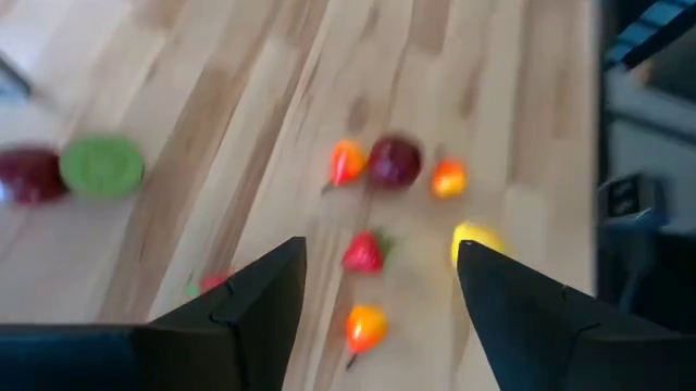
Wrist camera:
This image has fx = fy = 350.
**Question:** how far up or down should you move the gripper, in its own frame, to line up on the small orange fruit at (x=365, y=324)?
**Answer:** Jog 0.118 m down.

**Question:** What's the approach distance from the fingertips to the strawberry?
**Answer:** About 0.142 m.

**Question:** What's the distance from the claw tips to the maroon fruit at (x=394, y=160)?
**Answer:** 0.185 m away.

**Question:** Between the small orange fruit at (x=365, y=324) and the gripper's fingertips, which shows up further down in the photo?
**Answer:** The small orange fruit at (x=365, y=324) is further down in the photo.

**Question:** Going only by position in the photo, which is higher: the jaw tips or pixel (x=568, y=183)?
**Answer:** Pixel (x=568, y=183) is higher in the photo.

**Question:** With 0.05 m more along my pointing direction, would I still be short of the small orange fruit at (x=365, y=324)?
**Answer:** Yes.

